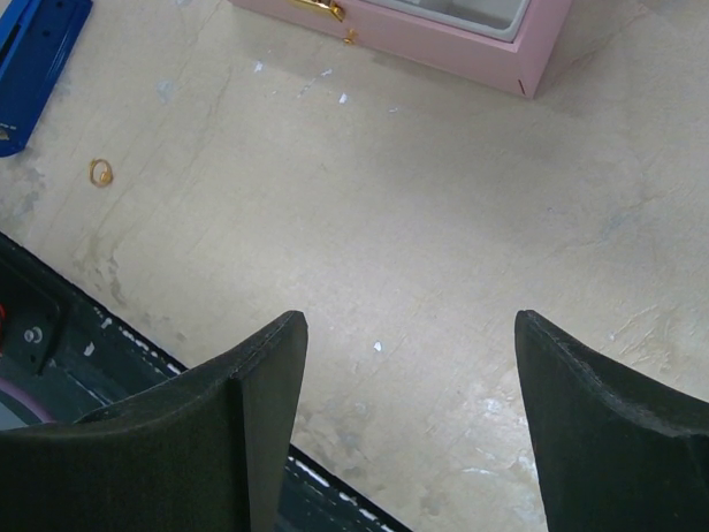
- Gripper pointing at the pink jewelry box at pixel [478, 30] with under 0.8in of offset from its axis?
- no
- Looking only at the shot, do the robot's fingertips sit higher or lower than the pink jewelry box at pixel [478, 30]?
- In the shot, the robot's fingertips appear lower than the pink jewelry box at pixel [478, 30].
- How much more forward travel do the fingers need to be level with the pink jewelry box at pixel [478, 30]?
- Moving straight along its axis, the tool tip reaches the level of the pink jewelry box at pixel [478, 30] after 5.3in.
